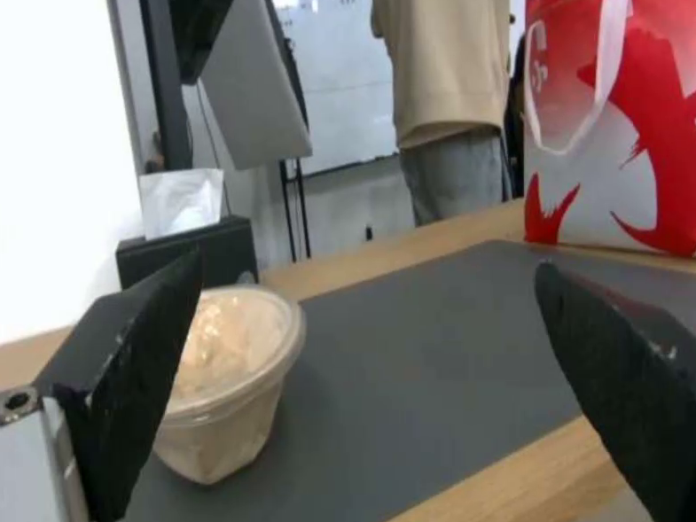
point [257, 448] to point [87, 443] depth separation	227 mm.
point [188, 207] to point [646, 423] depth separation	580 mm.
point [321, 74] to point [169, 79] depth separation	1904 mm.
